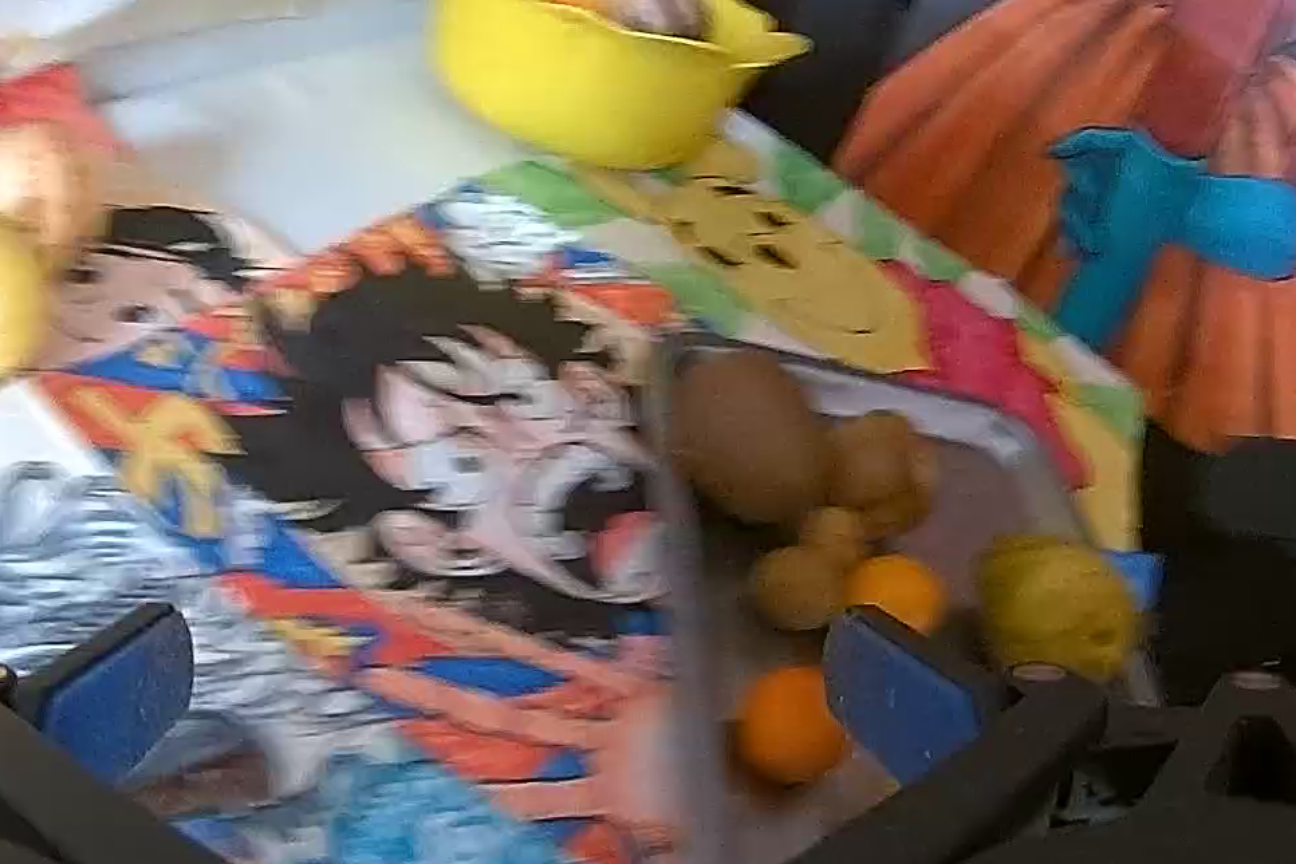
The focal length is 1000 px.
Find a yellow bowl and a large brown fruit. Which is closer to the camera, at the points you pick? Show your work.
Yellow bowl: at (601, 93), depth ≈ 47.1 cm
Large brown fruit: at (749, 444), depth ≈ 32.7 cm
Compare the depths: 32.7 < 47.1
Closer: large brown fruit
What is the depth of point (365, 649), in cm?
25.4
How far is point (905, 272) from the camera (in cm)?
57.0
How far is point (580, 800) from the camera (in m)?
0.24
